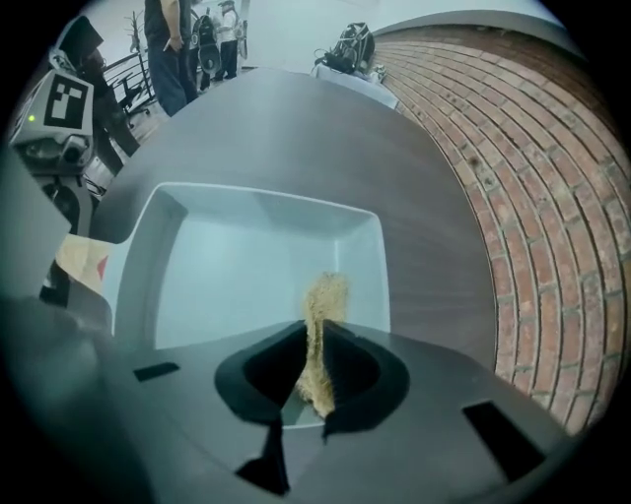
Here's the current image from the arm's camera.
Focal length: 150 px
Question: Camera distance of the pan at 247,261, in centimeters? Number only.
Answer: 12.2

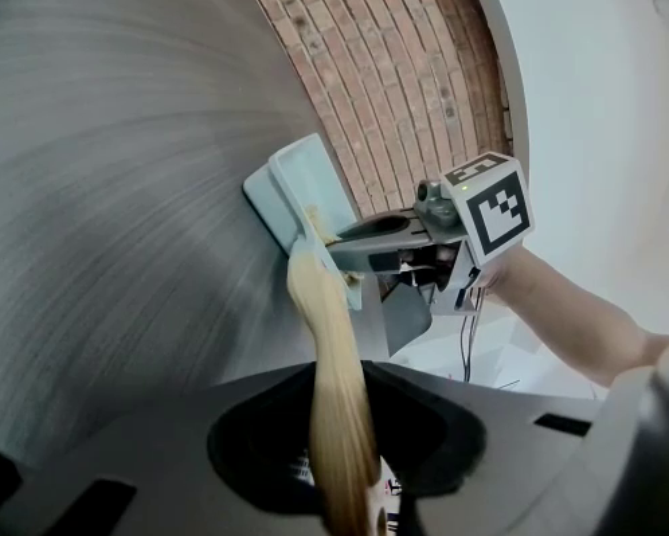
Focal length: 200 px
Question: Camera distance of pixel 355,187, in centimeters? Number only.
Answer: 73.3

